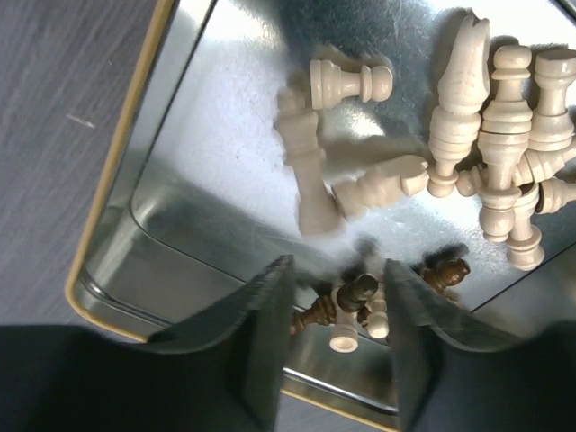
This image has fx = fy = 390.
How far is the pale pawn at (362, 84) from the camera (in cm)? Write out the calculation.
Real size ≈ 2.7 cm
Edge pixels: (310, 84), (392, 84)
Apparent size = 392 − 310 = 82 px
Depth = focal length × real size / apparent size = 390 × 2.7 / 82 = 12.8 cm
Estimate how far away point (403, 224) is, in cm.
18.2
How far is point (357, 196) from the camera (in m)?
0.156
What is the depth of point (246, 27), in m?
0.130
